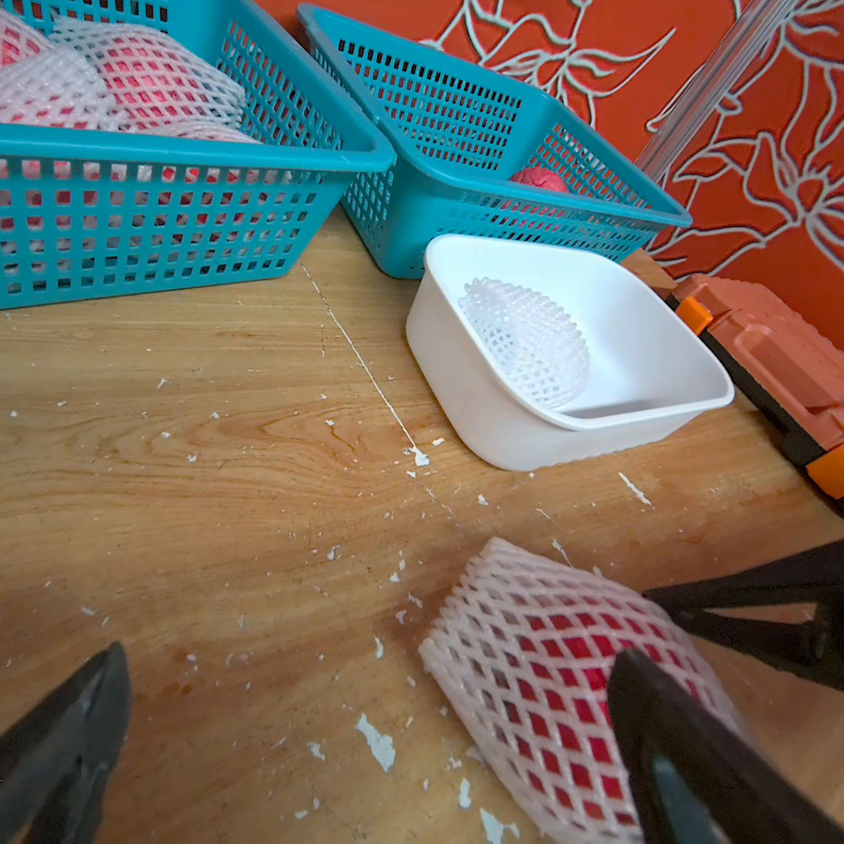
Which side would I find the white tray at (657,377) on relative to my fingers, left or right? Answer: I'd say right.
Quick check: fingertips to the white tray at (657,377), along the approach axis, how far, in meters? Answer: That'd be 0.316 m.
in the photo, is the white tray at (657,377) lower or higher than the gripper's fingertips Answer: The white tray at (657,377) is higher in the photo.
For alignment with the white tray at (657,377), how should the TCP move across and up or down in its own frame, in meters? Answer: Move the gripper 0.246 m right and 0.082 m down.
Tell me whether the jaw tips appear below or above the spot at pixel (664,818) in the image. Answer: In the image, the jaw tips are above the spot at pixel (664,818).
